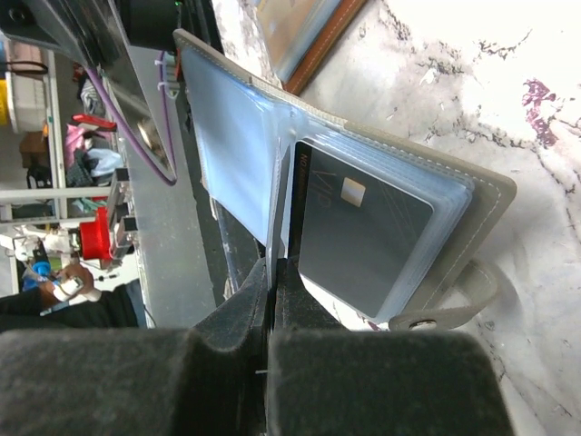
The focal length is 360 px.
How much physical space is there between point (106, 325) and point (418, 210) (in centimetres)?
111.3

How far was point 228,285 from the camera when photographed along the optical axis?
0.368 meters

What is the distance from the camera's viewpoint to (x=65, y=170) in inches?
74.71

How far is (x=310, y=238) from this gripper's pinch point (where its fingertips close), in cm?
1.8

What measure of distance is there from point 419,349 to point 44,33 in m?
0.216

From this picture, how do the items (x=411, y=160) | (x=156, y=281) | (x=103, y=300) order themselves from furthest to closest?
1. (x=103, y=300)
2. (x=156, y=281)
3. (x=411, y=160)

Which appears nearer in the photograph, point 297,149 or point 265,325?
point 265,325

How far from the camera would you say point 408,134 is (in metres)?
0.172

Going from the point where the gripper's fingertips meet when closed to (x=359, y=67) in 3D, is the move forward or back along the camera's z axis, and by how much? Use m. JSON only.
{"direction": "forward", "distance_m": 0.045}

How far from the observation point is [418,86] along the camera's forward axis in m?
0.164

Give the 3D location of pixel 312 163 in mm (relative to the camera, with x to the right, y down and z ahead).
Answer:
(7, -21, 129)

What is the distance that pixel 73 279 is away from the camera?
100.0 cm

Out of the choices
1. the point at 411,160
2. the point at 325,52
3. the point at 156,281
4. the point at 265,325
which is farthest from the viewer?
the point at 156,281

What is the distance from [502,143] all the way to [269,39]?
174 mm

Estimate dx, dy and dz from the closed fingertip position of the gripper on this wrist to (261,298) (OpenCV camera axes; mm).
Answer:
(-3, 2, -50)

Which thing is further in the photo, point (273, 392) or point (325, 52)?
point (325, 52)

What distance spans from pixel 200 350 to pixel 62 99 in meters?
2.526

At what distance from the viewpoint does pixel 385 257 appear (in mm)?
133

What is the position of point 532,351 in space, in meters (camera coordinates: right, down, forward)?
(0.091, 0.050, 0.134)

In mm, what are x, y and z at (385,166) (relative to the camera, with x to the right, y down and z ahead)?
(30, -17, 115)

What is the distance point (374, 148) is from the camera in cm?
11.6

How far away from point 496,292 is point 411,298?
3.3 cm

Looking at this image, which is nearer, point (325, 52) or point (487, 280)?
point (487, 280)

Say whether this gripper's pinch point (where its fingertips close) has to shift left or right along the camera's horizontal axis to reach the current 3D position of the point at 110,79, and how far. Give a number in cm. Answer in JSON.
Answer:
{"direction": "left", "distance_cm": 7.4}

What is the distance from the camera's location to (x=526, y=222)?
132mm

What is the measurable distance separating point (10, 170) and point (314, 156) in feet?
8.143

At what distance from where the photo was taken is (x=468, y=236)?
0.115 meters
